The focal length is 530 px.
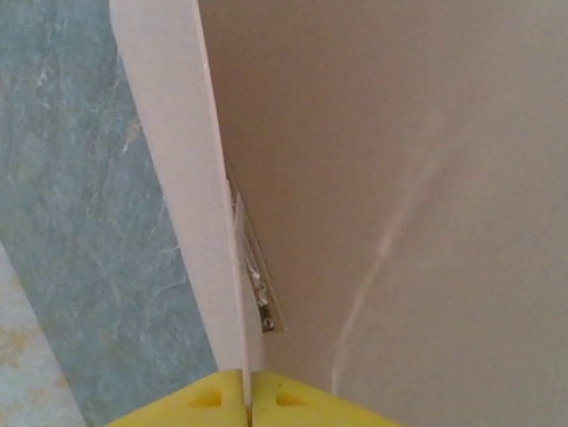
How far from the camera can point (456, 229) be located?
213 millimetres

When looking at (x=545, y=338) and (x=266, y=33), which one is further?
(x=266, y=33)

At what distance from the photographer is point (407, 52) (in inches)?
7.98

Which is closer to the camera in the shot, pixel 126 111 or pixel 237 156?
pixel 237 156

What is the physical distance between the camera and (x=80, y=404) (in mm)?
618

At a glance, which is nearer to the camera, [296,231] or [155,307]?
[296,231]

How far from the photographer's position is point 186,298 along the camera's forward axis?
0.375 m

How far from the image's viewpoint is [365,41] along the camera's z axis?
0.213 m

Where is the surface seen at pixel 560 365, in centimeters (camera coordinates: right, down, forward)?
(10.2, 5.6, 20.3)

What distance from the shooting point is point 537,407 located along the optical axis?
8.45 inches

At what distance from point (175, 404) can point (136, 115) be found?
0.968 ft

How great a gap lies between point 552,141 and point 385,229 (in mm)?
78

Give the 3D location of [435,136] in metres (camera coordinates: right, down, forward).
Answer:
(0.058, -0.030, 0.206)

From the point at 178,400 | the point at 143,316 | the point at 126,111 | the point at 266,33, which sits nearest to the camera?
the point at 178,400

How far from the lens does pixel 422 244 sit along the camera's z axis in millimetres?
226

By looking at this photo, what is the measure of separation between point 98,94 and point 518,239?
293 millimetres

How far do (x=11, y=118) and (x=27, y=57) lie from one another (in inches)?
3.44

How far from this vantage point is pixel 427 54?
0.649ft

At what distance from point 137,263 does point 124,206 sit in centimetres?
4.7

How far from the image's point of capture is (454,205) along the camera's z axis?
0.210 meters

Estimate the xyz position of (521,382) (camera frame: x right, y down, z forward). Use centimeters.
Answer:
(9.4, 6.7, 21.6)

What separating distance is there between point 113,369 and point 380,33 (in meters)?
0.428

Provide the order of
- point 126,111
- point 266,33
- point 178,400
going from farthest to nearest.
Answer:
point 126,111, point 266,33, point 178,400
